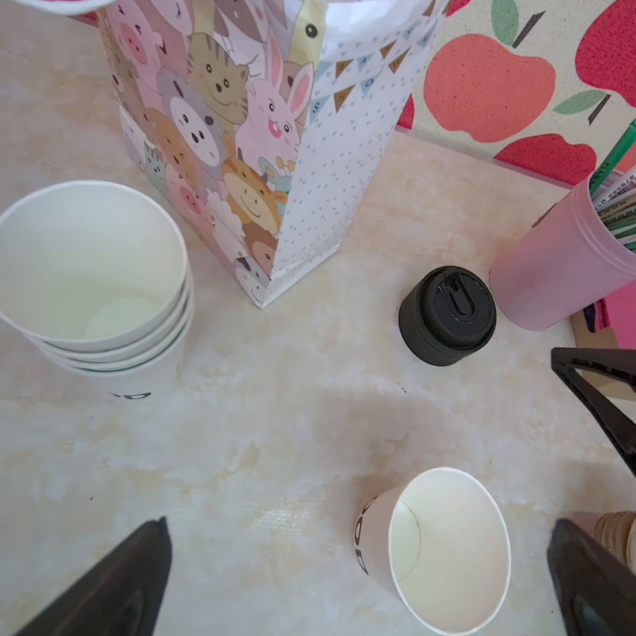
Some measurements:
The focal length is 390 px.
How far off are the gripper fingertips from the paper bag @ 231,128, in millimetres? Number only.
232

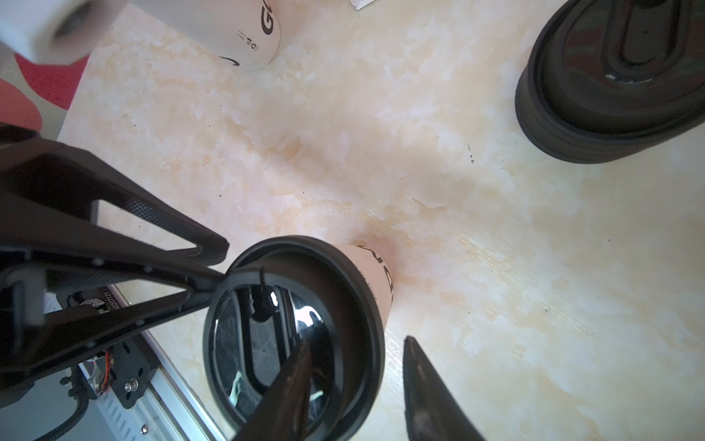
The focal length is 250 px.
How far off are the gripper fingertips from the lid @ 343,290, in millimetres? Number only.
23

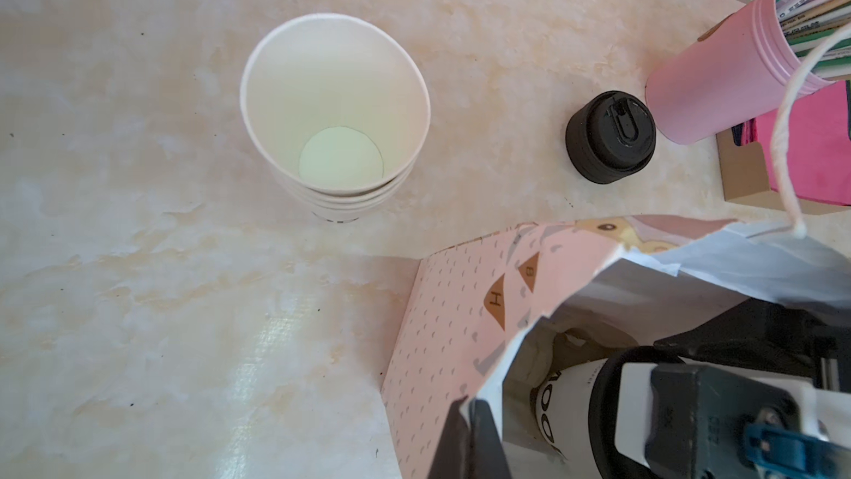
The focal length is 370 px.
How far off are the gripper fingertips from the spare lid, in millimetres? Number only.
338

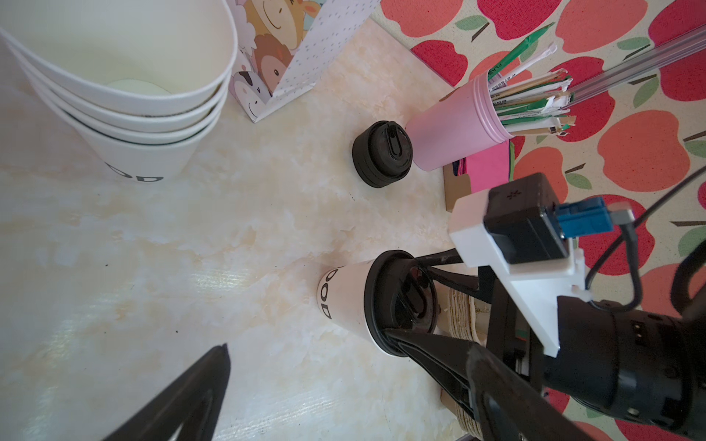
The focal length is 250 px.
How far off are the gripper fingertips from the white cup @ 343,302, in millimetres? Number only.
154

